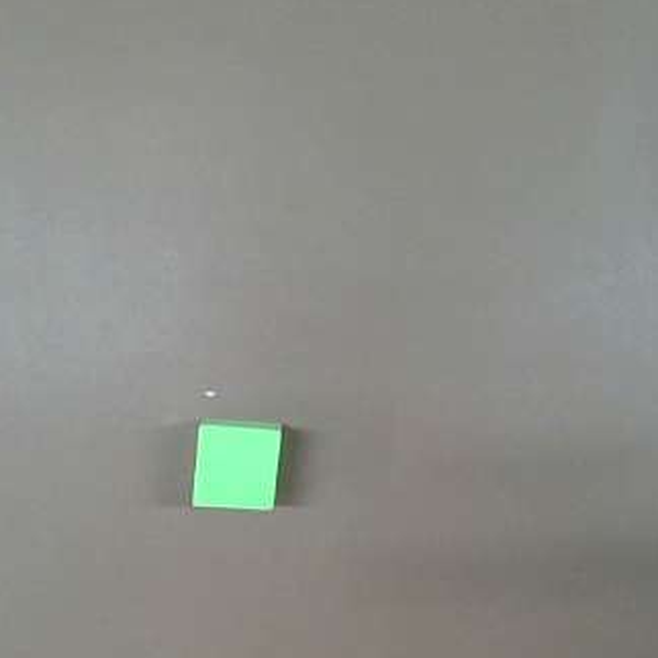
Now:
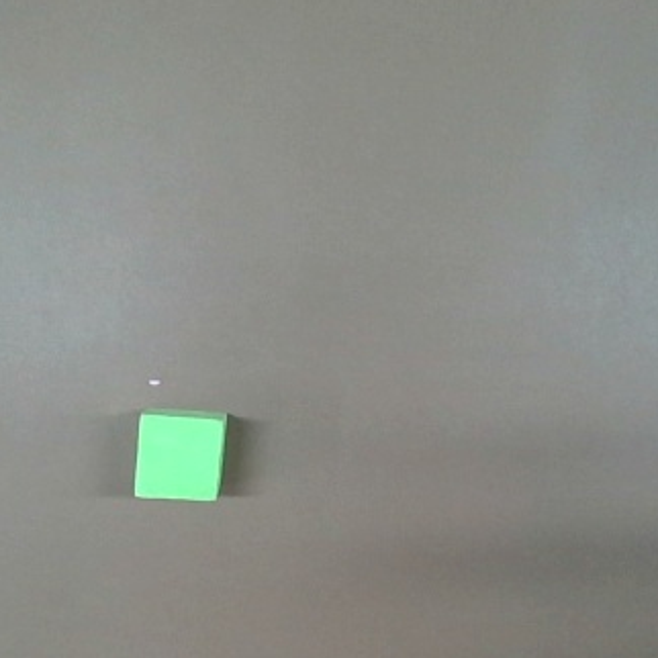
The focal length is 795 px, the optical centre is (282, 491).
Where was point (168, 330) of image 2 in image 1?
[224, 341]
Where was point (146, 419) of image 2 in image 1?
[205, 430]
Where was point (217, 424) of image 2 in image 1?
[274, 434]
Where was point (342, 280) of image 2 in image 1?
[396, 293]
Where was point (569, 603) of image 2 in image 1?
[621, 614]
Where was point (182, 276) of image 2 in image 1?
[239, 289]
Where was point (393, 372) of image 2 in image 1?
[446, 383]
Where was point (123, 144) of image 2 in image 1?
[182, 159]
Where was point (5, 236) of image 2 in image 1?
[66, 250]
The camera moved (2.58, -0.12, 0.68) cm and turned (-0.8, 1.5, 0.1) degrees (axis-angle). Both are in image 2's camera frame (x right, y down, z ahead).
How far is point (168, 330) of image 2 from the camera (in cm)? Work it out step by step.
Match in image 1: (224, 341)
Lens distortion: small
Without the rotation = (224, 341) rotated by (0.8, -1.5, -0.1) degrees = (203, 329)
Parallax in x = 203 - 168 = 35 px
Pixels from centre = 203 - 282 = -79 px
Depth = (focal length * move right - pixels from centre * move ahead) / parallax = (795 * 2.58 - (-79) * 0.68) / 35 = (2051.1 - (-53.72)) / 35 = 2104.82 / 35 = 60.1 cm
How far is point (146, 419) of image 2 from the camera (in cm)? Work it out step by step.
Match in image 1: (205, 430)
Lens distortion: small
Without the rotation = (205, 430) rotated by (0.8, -1.5, -0.1) degrees = (184, 419)
Parallax in x = 184 - 146 = 38 px
Pixels from centre = 184 - 282 = -98 px
Depth = (focal length * move right - pixels from centre * move ahead) / parallax = (795 * 2.58 - (-98) * 0.68) / 38 = (2051.1 - (-66.64)) / 38 = 2117.74 / 38 = 55.7 cm
